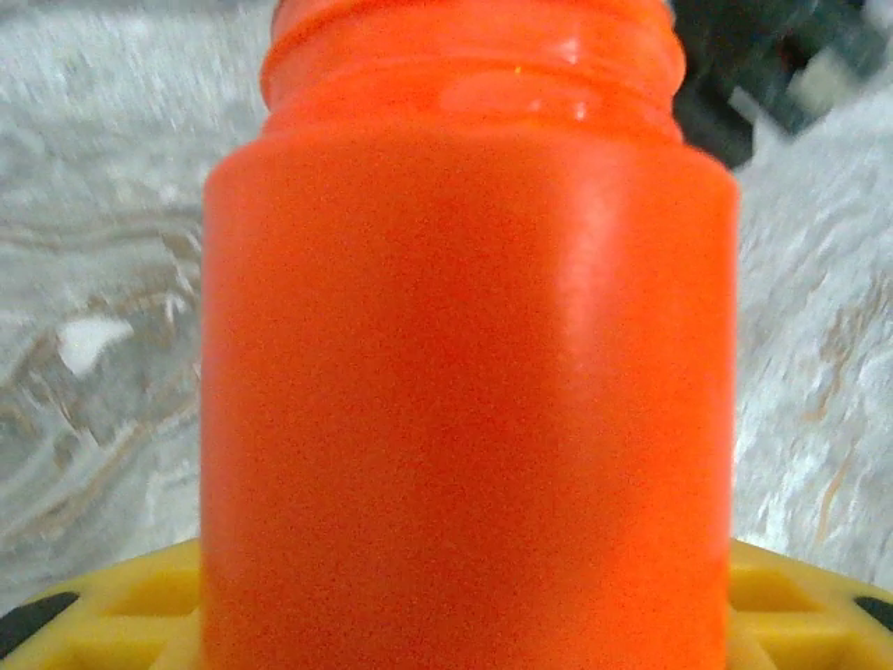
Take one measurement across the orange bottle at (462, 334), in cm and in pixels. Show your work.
True span ≈ 5.4 cm
Edge pixels: (204, 334), (734, 334)
Span in pixels = 734 - 204 = 530 px
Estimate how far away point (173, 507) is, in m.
0.160
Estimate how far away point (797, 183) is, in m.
0.227
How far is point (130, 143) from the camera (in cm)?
19.6
